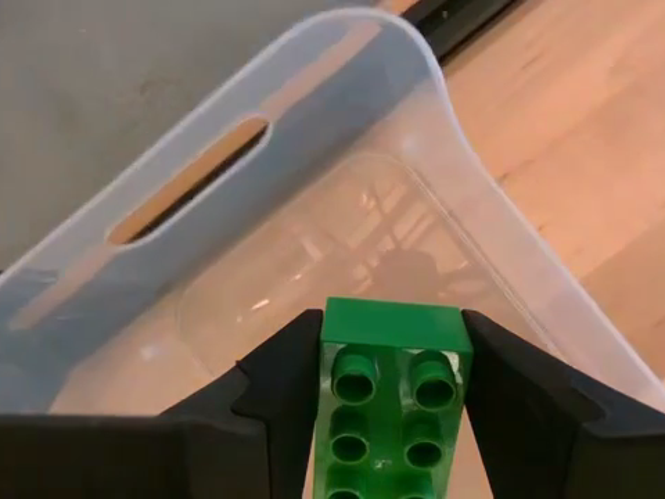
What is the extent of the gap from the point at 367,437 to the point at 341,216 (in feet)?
0.36

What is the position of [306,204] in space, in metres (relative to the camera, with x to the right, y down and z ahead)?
(-0.011, -0.019, 0.190)

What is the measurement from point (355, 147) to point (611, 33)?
0.369 ft

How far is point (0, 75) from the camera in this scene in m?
0.98

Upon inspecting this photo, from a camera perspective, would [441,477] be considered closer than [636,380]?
Yes

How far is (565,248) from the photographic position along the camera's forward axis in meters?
0.17

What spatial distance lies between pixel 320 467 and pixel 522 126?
150mm

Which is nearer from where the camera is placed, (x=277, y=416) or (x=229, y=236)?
(x=277, y=416)

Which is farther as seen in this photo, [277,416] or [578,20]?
[578,20]

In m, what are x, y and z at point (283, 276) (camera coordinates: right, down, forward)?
(-0.020, 0.011, 0.189)

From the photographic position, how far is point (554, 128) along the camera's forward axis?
17.6cm

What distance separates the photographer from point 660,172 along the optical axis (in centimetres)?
16.8

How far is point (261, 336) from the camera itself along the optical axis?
18.8 centimetres

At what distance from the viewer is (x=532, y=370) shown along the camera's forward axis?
0.07m

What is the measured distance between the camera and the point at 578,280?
0.17 metres

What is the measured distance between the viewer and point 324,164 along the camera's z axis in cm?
18.8

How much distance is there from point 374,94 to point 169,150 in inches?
3.61

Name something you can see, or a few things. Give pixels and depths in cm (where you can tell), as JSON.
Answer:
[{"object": "green block", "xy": [392, 381], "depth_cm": 8.8}, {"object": "clear bin", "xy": [182, 180]}]
